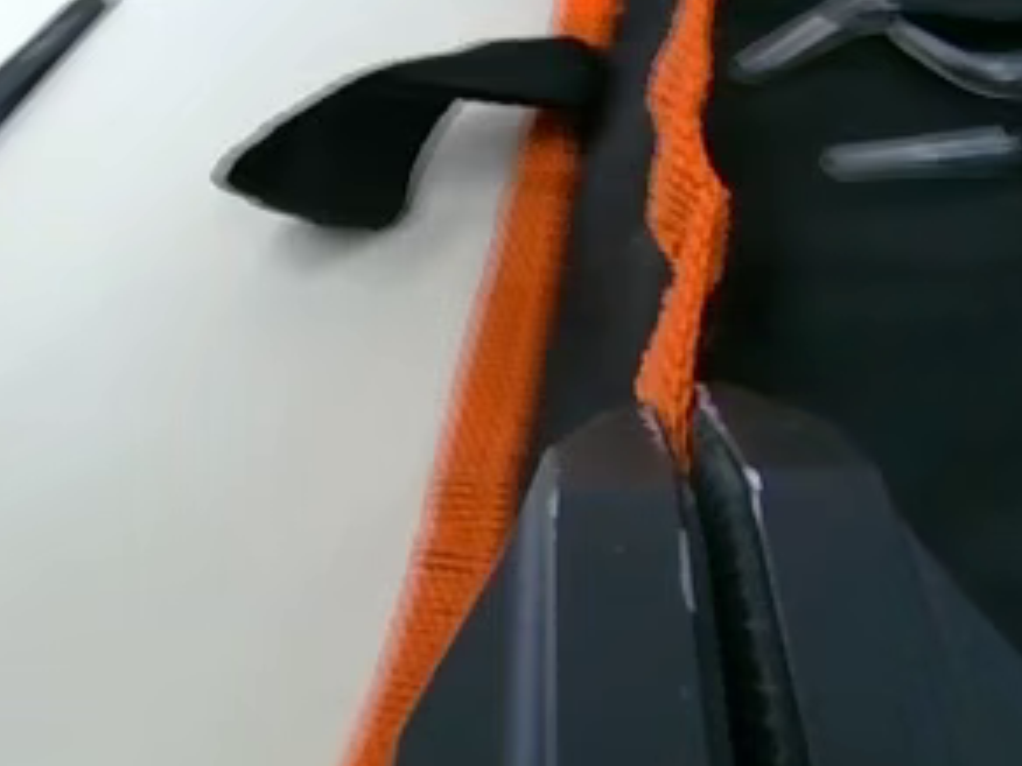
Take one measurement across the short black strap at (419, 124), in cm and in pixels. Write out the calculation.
True span ≈ 4.9 cm
Endpoints: (271, 207), (574, 39)
Span in the image = √((574 − 271)² + (207 − 39)²) = 346 px
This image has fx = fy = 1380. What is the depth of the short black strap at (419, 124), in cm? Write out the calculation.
Distance = focal length × true span ÷ span in the image = 1380 × 4.9 ÷ 346 = 19.5 cm
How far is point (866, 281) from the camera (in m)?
0.17
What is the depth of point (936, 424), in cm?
14.8
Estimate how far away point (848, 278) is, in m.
0.17
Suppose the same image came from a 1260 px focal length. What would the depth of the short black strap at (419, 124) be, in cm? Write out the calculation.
Distance = focal length × true span ÷ span in the image = 1260 × 4.9 ÷ 346 = 17.8 cm
